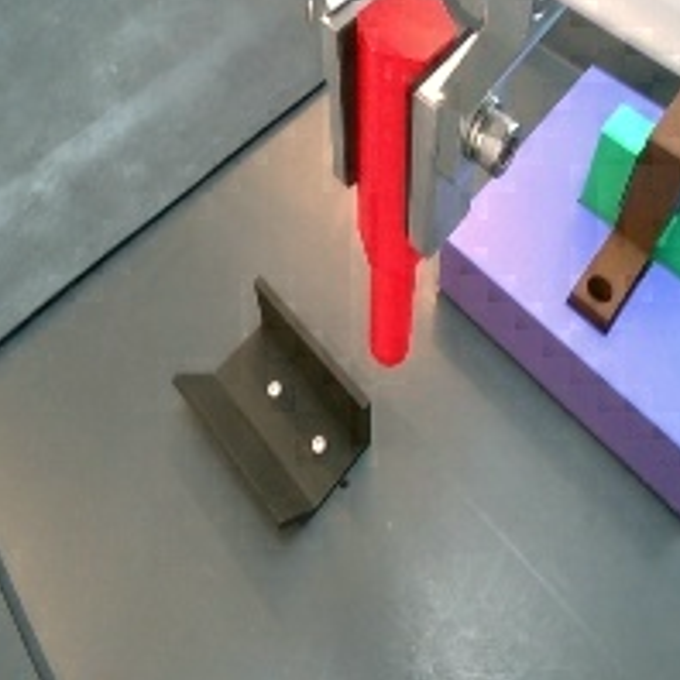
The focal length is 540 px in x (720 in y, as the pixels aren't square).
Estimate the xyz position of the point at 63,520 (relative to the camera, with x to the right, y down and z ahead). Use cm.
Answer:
(-19.7, 9.6, 39.6)

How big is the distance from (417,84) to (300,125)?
0.468 metres

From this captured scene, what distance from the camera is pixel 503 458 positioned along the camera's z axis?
393mm

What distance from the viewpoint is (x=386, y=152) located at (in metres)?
0.130

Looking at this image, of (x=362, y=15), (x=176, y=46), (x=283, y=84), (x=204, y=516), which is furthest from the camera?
(x=283, y=84)

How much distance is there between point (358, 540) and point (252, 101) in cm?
35.3

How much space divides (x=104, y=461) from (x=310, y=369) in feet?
0.534

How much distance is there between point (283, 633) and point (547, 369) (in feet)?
0.768

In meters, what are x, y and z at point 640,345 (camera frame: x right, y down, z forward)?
(0.211, 0.003, 0.364)

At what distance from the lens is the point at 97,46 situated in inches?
19.16

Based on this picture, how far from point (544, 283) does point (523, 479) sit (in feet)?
0.359

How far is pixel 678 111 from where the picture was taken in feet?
1.141

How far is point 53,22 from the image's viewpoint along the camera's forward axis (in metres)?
0.471

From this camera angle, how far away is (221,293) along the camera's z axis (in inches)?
18.66

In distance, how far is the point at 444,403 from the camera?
0.415 meters

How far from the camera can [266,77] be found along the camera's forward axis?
1.821 ft

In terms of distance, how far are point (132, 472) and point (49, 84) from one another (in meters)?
0.269

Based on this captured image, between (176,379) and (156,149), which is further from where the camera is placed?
(156,149)

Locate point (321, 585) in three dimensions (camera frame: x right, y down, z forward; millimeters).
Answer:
(-12, 123, 365)

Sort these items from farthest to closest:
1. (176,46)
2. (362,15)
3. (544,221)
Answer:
(176,46)
(544,221)
(362,15)

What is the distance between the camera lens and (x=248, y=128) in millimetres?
549

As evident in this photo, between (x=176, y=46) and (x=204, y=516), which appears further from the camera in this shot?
(x=176, y=46)

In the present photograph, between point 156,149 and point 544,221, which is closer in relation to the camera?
point 544,221
